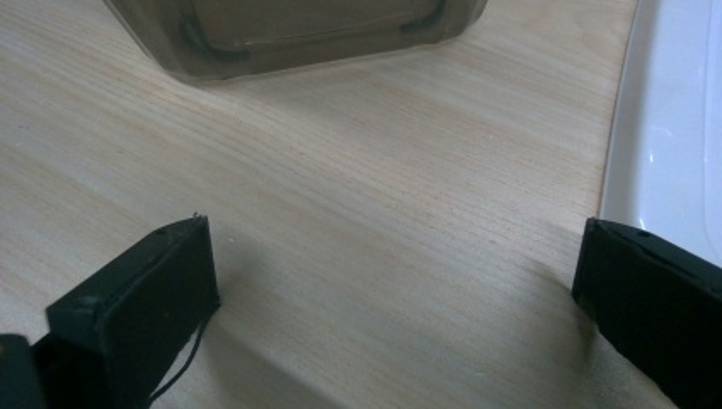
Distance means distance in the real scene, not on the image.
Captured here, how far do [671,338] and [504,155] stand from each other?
0.068 metres

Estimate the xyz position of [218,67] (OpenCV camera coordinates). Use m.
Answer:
(-0.051, -0.049, 0.132)

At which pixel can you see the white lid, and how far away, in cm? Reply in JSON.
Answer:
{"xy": [673, 128], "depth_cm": 11.3}

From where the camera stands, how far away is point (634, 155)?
0.361 ft

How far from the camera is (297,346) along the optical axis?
93 mm

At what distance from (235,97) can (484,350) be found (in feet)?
0.364

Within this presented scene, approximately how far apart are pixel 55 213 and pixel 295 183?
7.2 cm

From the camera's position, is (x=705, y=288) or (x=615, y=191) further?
(x=615, y=191)

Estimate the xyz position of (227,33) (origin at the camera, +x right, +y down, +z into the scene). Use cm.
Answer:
(-4.9, -6.2, 13.4)

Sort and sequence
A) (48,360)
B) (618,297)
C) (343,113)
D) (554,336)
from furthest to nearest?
(343,113) > (554,336) > (618,297) > (48,360)

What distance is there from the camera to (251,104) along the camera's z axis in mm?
127

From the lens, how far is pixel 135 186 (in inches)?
4.46

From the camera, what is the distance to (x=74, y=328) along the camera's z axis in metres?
0.052

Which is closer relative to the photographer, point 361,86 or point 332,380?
point 332,380

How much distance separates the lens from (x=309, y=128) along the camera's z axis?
123mm

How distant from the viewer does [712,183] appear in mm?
104

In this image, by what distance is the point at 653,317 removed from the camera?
66mm

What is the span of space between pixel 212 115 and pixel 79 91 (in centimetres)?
5.1
